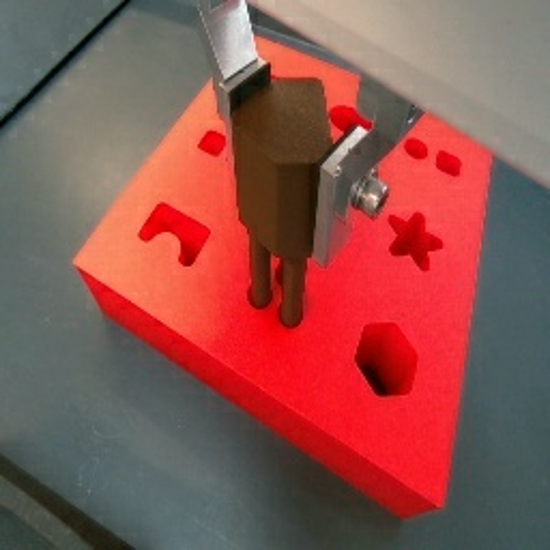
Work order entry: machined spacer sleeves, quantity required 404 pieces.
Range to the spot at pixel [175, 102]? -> Its depth is about 34.8 cm.
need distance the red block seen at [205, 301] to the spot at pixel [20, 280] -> 16.3 cm
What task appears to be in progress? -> Inserting a pronged part into matching holes.
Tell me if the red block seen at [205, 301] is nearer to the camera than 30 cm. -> Yes.
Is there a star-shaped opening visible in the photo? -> Yes, a star-shaped opening is visible.
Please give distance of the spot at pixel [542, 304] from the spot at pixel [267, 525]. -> 24.8 cm or so.
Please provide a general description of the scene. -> A metal gripper holds a brown part with prongs extending downward above a red block. The block has several openings of different shapes, including a star and a hexagon, and it rests on a dark grey surface.
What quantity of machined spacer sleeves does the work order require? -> The work order requires 404 pieces.
